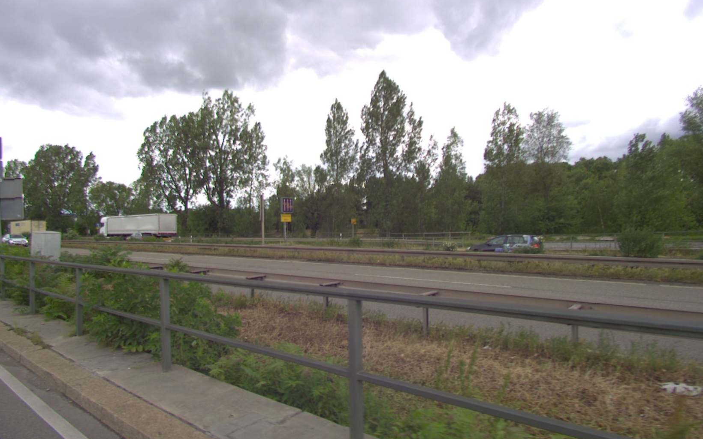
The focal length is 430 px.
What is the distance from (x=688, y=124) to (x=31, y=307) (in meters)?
45.1

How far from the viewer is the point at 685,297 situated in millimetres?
11388

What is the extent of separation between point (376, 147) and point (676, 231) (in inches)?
1246

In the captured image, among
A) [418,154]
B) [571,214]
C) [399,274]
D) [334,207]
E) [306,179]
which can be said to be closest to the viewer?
[399,274]

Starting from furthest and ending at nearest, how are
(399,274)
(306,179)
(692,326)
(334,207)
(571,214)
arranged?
(306,179)
(334,207)
(571,214)
(399,274)
(692,326)

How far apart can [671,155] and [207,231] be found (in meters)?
64.2

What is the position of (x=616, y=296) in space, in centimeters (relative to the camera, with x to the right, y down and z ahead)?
(691, 196, 1153)

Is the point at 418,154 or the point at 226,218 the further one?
the point at 226,218

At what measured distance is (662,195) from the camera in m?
37.7

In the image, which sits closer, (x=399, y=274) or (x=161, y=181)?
(x=399, y=274)

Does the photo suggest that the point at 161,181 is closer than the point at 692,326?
No

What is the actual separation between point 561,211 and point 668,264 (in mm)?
29945

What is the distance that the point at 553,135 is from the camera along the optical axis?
42.0 meters

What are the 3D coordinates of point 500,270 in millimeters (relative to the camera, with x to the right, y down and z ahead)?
(5916, 1983, 17366)

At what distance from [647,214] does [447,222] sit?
18698mm

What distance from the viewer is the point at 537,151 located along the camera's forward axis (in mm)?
41899

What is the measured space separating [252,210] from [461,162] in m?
32.2

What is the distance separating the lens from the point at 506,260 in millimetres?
17658

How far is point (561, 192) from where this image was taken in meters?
42.4

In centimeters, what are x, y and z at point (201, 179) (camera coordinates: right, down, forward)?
(-2280, -586, 6387)

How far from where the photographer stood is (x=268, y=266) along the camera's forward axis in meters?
21.3

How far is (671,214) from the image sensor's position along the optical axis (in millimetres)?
42471

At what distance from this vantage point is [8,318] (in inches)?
288
